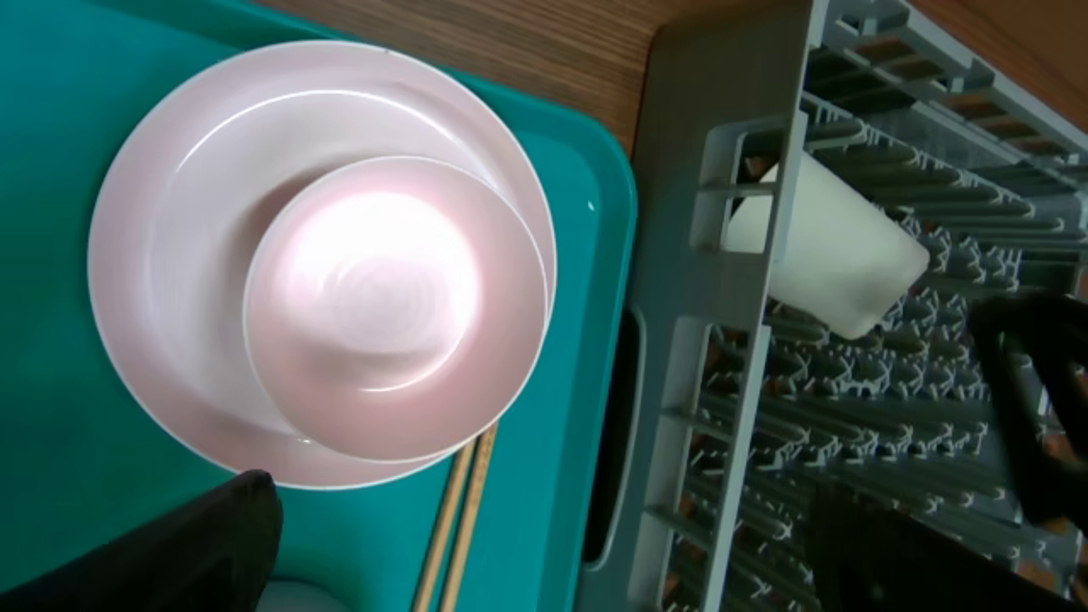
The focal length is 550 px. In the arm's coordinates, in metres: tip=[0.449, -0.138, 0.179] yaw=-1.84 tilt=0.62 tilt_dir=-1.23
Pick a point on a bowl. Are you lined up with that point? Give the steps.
Bowl: pixel (395, 306)
Where the gripper would land if lowered vertically: (345, 340)
Error right in the picture ≈ 0.022 m
Error up in the picture ≈ 0.013 m
Picture right, in the arm's axes = (cos(yaw), sin(yaw)) = (cos(-1.84), sin(-1.84)) = (-0.266, -0.964)
Picture up, in the arm's axes = (-sin(yaw), cos(yaw)) = (0.964, -0.266)
Move = error right × picture right + error up × picture up = 0.022 × (-0.266, -0.964) + 0.013 × (0.964, -0.266) = (0.007, -0.025) m
Target = tip + move = (0.449, -0.138) + (0.007, -0.025) = (0.456, -0.163) m
Distance to move = √(0.007² + (-0.025)²) = 0.026 m
Lined up (within 0.02 m)? 0.026 ≥ 0.02, so no
